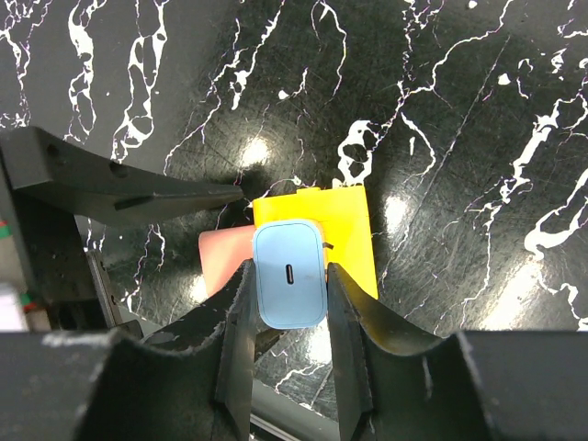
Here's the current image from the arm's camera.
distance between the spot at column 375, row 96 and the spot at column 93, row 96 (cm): 20
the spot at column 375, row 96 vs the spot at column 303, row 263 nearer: spot at column 303, row 263
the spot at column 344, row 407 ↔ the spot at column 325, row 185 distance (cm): 16
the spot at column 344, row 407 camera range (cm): 10
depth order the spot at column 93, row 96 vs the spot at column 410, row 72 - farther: spot at column 93, row 96
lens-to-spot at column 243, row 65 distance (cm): 24
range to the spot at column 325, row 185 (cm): 24
